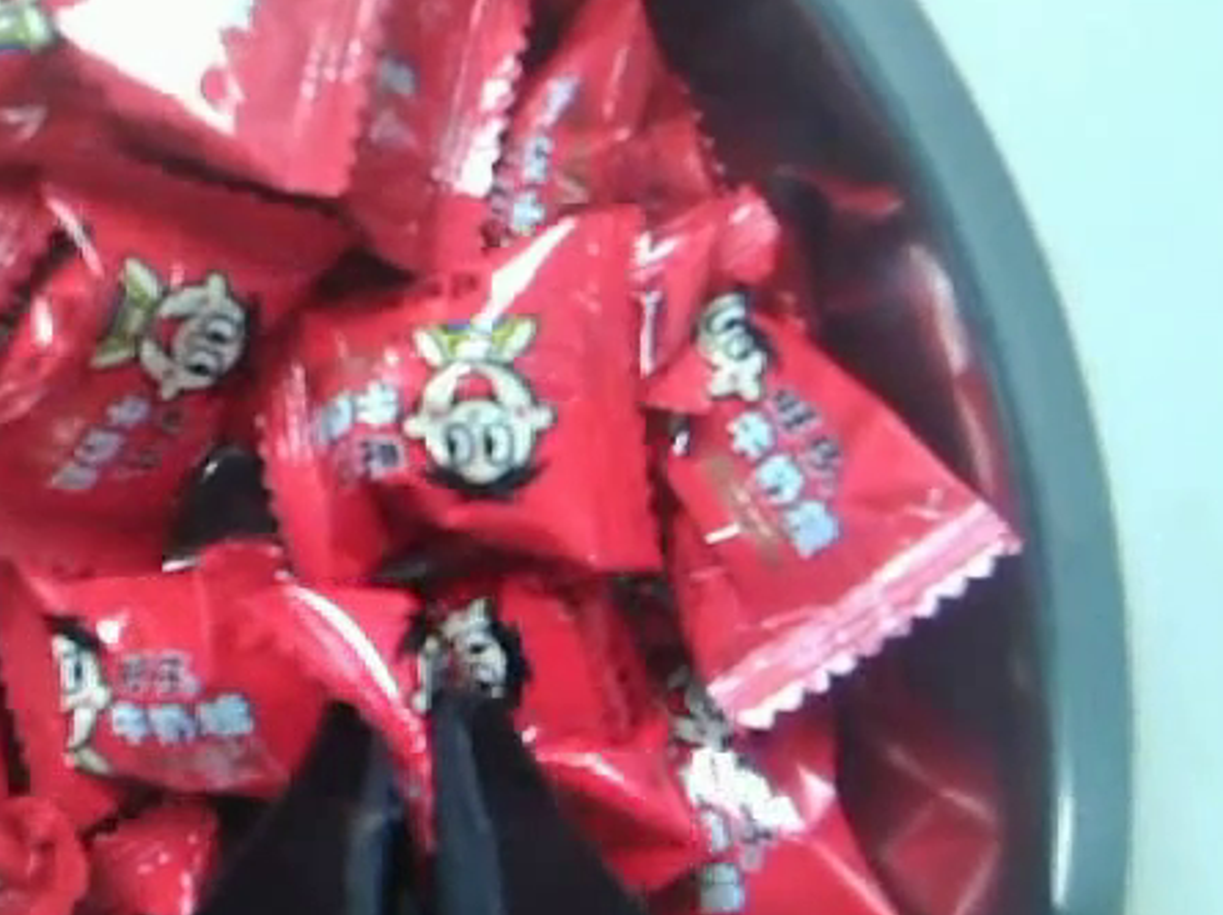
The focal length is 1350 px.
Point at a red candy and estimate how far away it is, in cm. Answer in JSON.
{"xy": [460, 408], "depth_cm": 11.7}
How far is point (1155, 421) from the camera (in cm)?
16.1
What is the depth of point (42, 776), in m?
0.135
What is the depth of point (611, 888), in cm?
8.5
